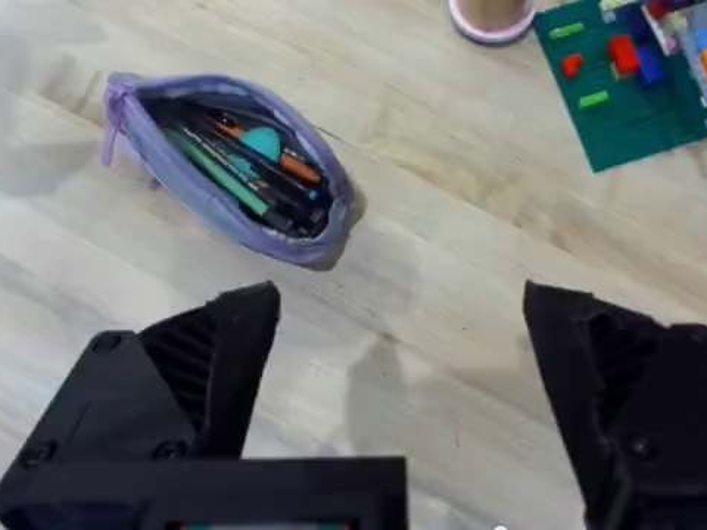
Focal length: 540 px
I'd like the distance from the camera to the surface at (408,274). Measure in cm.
45.1 cm
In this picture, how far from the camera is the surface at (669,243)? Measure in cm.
43.4 cm
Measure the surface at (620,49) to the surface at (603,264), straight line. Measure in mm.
186 mm
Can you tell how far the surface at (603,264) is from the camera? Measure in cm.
43.6 cm
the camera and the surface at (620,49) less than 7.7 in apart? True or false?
false
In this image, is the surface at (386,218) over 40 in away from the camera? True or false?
false
